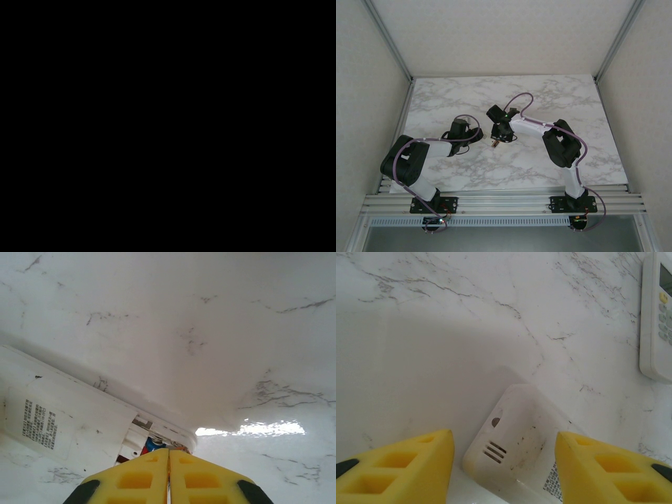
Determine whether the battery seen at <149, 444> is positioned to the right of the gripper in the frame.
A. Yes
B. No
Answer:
B. No
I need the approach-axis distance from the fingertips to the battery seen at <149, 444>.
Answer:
1.3 centimeters.
